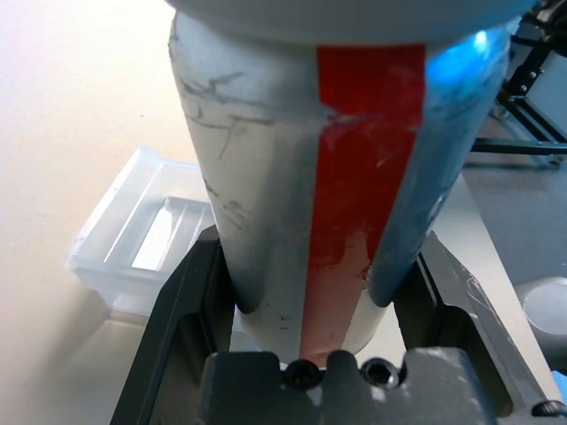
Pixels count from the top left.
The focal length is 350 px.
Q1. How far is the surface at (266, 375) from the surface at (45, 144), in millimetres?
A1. Somewhere around 301 millimetres.

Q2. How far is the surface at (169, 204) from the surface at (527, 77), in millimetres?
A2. Somewhere around 1693 millimetres.

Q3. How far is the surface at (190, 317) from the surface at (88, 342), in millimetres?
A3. Somewhere around 133 millimetres.

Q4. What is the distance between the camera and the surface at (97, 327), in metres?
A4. I'd estimate 0.183 metres.

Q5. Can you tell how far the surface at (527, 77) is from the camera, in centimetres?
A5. Approximately 143.1 centimetres.

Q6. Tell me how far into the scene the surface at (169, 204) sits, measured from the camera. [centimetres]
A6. It's about 25.3 centimetres away.

